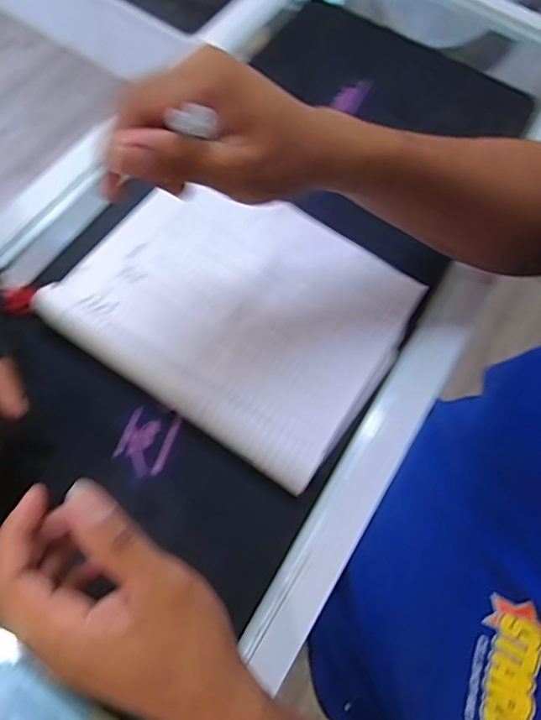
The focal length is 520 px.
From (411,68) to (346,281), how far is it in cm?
28.4

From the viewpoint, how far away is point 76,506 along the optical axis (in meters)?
0.255

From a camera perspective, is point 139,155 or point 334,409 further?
point 334,409

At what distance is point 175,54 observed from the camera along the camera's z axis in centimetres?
167.6

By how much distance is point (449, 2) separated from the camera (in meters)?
0.642

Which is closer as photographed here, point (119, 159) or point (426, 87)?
point (119, 159)

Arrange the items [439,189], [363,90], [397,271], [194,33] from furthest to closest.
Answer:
1. [194,33]
2. [363,90]
3. [397,271]
4. [439,189]

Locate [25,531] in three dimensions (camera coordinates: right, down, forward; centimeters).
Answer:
(-12.2, 8.5, 26.0)

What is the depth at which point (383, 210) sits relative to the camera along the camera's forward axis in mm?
370

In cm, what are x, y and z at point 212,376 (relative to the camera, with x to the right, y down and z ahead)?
(-4.5, 1.3, 40.3)

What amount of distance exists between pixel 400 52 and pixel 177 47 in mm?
1321

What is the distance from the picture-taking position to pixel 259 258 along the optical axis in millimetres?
456

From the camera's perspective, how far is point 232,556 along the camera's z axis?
37.0 centimetres

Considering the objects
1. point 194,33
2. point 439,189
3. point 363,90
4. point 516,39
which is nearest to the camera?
point 439,189

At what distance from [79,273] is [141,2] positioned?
1575mm

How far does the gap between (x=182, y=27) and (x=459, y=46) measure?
4.097ft

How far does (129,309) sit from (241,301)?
9.0 cm

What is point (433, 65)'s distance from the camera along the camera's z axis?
57.0cm

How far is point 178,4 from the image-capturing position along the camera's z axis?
1.563 metres

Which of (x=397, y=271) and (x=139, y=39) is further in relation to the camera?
(x=139, y=39)

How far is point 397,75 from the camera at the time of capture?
1.856 feet

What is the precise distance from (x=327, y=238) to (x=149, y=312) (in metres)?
0.173

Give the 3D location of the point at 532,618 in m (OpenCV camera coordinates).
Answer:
(0.105, 0.104, 0.210)
